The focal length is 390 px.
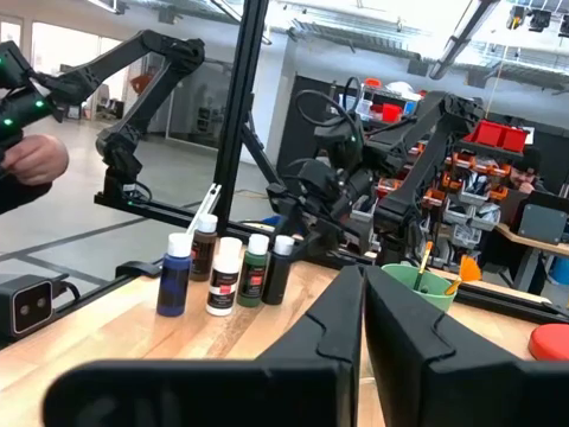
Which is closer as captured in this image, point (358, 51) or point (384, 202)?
point (384, 202)

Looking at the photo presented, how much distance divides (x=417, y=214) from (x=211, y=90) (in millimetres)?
4530

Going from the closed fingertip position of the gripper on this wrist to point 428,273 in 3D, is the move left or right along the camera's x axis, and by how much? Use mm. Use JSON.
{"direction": "right", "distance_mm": 151}

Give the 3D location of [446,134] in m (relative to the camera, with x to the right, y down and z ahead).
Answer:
(0.314, -0.153, 0.721)

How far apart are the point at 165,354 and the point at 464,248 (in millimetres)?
2117

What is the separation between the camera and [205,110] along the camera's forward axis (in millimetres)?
4912

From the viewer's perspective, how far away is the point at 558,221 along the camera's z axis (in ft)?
6.360

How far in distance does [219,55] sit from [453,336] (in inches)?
200.16

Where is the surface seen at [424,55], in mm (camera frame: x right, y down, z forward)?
(1622, -1826, 4309)

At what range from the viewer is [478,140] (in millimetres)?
2081

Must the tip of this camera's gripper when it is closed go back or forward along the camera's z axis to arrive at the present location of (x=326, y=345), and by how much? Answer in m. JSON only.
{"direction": "back", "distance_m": 0.046}

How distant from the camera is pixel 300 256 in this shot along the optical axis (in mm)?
569

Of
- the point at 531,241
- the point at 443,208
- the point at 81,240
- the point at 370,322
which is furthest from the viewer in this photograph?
the point at 81,240

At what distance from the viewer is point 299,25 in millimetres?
4611

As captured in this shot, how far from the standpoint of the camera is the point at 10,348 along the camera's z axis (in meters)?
0.386

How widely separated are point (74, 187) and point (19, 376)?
13.288ft

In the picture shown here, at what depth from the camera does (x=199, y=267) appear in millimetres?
587

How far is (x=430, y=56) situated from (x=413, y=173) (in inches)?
166.28

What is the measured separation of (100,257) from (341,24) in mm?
3631

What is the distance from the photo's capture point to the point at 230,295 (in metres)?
0.505

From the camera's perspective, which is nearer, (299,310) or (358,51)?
(299,310)

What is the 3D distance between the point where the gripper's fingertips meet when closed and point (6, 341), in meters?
0.417

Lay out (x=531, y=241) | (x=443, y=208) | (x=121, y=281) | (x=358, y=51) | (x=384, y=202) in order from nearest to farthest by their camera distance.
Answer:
1. (x=121, y=281)
2. (x=384, y=202)
3. (x=531, y=241)
4. (x=443, y=208)
5. (x=358, y=51)

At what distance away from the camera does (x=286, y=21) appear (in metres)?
4.615

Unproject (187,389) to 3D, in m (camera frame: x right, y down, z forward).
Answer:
(-0.009, 0.016, 0.037)

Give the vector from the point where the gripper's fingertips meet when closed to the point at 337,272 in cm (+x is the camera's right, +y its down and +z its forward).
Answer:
(8.1, 9.3, 62.4)

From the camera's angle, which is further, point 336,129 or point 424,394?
point 336,129
